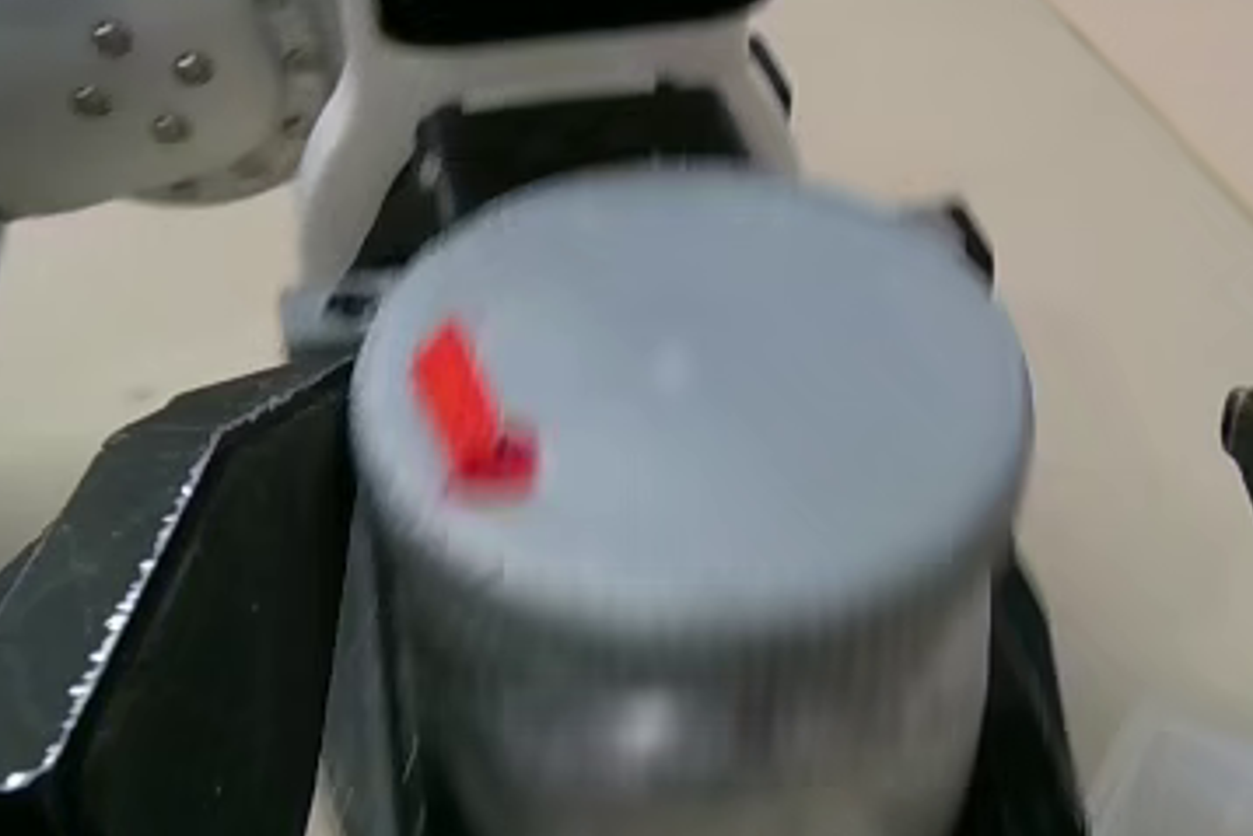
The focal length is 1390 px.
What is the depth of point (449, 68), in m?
0.14
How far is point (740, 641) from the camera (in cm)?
7.7
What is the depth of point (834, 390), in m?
0.09
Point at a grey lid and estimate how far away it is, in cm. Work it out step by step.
Pixel: (771, 390)
Opposite edges: (356, 424), (1027, 397)
Span in pixels = √((1027 − 356)² + (424 − 397)²) = 672 px
Real span ≈ 4.4 cm
Distance = focal length × real span ÷ span in pixels = 1390 × 4.4 ÷ 672 = 9.1 cm
